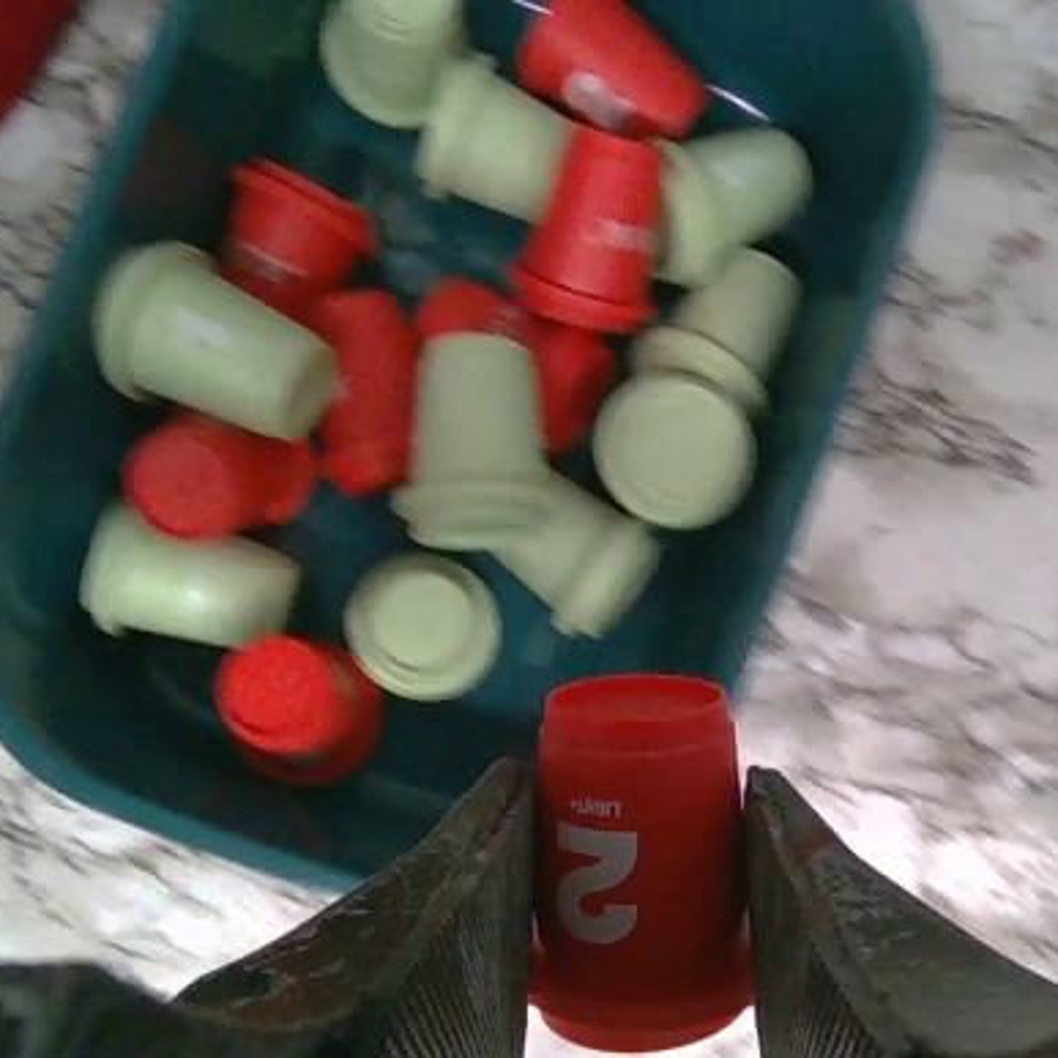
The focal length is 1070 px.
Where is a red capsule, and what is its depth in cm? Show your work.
Pixel: (638, 876)
Edges: (642, 673), (642, 1051)
Size in pixels = 1051 − 673 = 378 px
Physical size ≈ 5.0 cm
Distance = focal length × physical size / size in pixels = 1070 × 5.0 / 378 = 14.2 cm
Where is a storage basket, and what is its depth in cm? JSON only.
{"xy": [34, 586], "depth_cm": 23.5}
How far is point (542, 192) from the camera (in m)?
0.269
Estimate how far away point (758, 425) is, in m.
0.273
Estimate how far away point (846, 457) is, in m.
0.306
